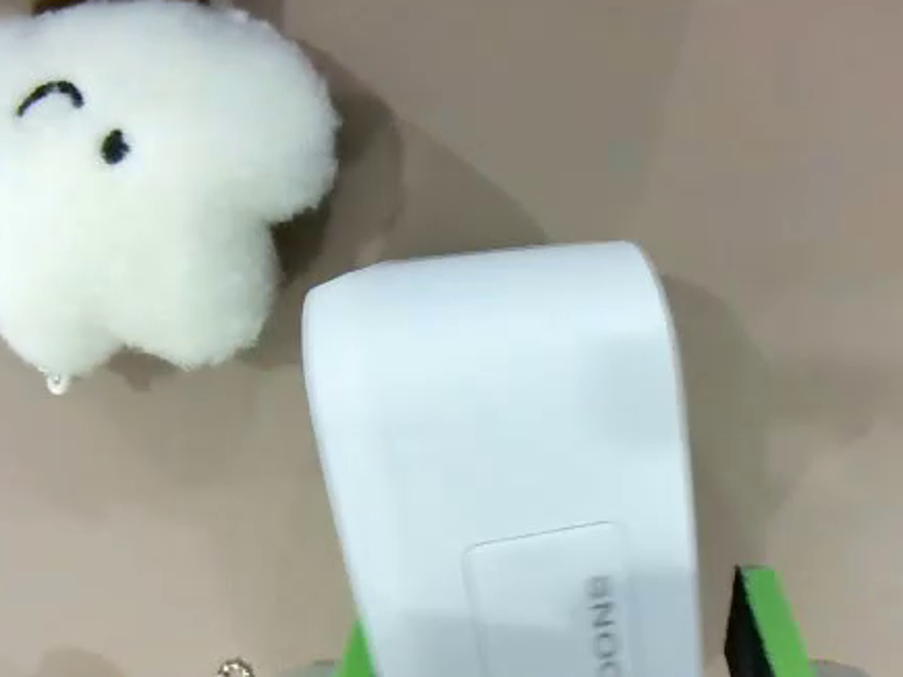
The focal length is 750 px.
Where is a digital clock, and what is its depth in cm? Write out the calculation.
Pixel: (503, 509)
Edge pixels: (350, 582), (697, 548)
Size in pixels = sqrt((697 - 350)^2 + (582 - 548)^2) = 349 px
Real size: about 4.8 cm
Depth = focal length * real size / size in pixels = 750 * 4.8 / 349 = 10.3 cm
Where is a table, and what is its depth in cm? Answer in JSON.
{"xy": [874, 219], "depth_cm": 16.0}
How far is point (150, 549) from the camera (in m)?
0.164
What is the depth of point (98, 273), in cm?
11.5
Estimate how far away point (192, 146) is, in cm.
11.2
